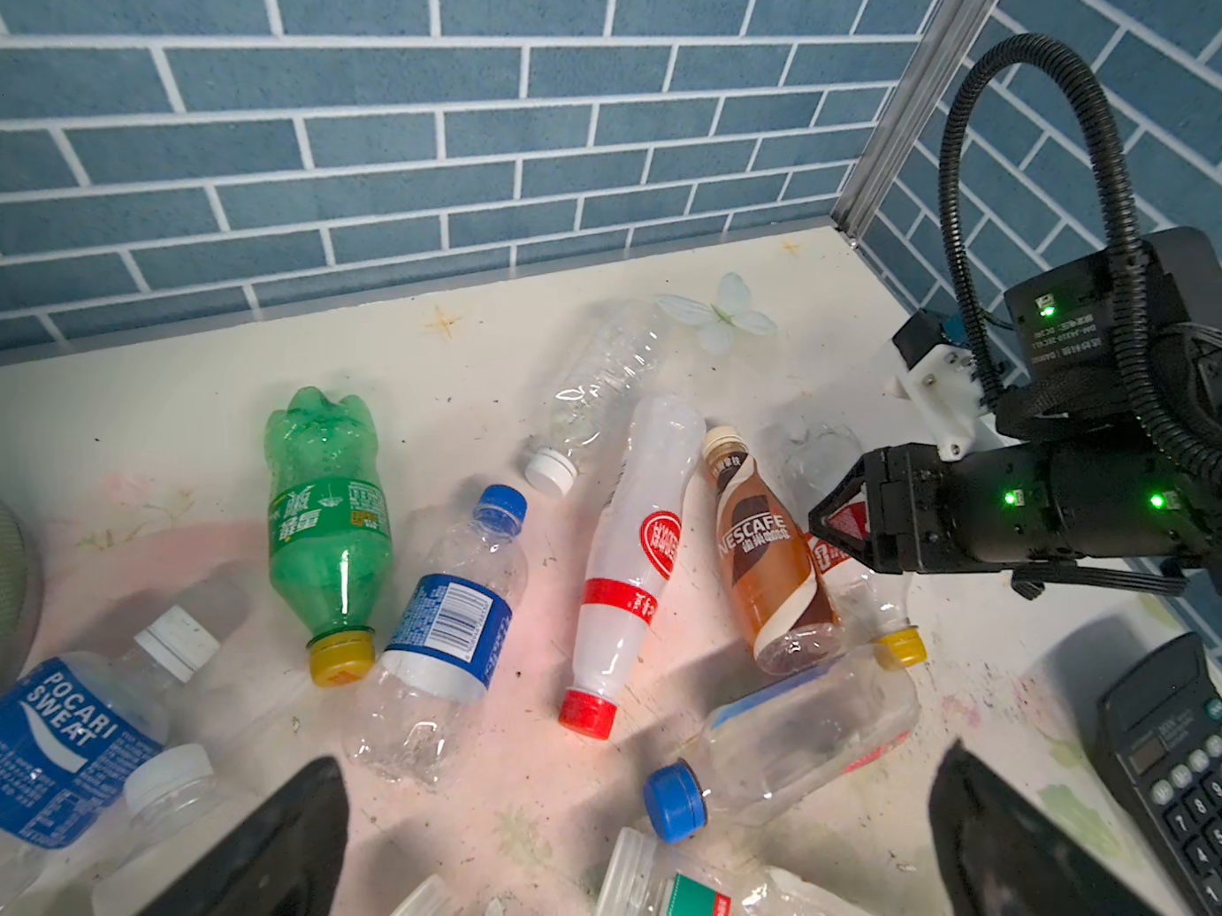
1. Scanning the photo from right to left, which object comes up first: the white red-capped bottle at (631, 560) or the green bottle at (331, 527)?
the white red-capped bottle
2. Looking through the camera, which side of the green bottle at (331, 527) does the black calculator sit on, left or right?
right
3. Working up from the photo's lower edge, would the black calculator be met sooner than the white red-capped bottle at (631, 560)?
yes
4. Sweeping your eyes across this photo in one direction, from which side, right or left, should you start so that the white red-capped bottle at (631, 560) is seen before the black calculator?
left
